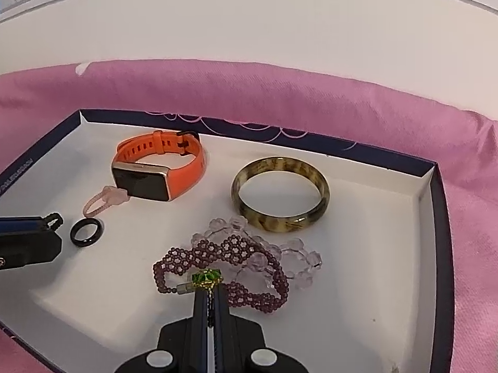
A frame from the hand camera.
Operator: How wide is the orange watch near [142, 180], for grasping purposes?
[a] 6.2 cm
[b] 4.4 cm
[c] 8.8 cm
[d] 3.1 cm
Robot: [a]
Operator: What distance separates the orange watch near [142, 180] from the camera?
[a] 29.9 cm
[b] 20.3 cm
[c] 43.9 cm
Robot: [b]
